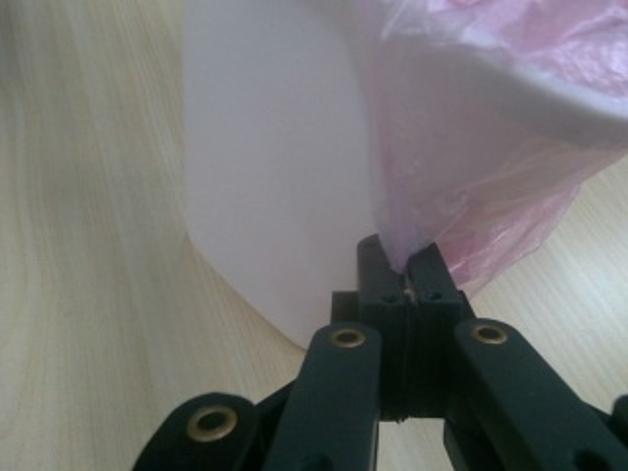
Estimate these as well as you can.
Of the surface at x=146, y=244 and the surface at x=340, y=79, the one in front from the camera's view is the surface at x=340, y=79.
Looking at the surface at x=246, y=132 and the surface at x=523, y=346, what sits nearer the lens is the surface at x=523, y=346.
Measured from the camera, the closer of the surface at x=387, y=236 and the surface at x=34, y=326 is the surface at x=387, y=236.
Between the surface at x=34, y=326 and the surface at x=20, y=371, the distance is 1.7 centimetres.
